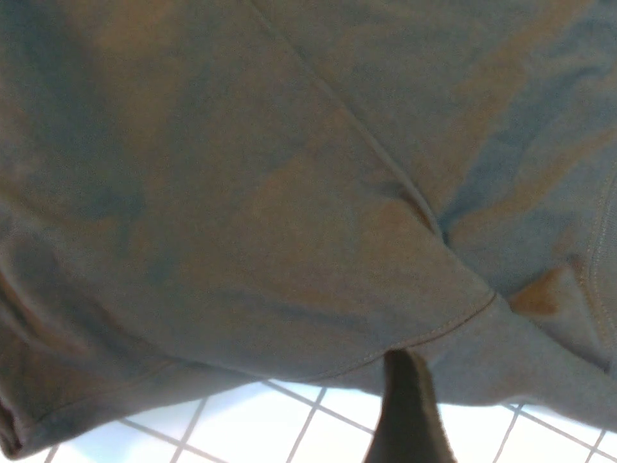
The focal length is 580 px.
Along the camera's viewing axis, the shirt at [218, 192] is 26 cm out.
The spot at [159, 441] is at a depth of 26 cm.
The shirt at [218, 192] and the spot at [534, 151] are 15 cm apart.
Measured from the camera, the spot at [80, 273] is 24 cm away.
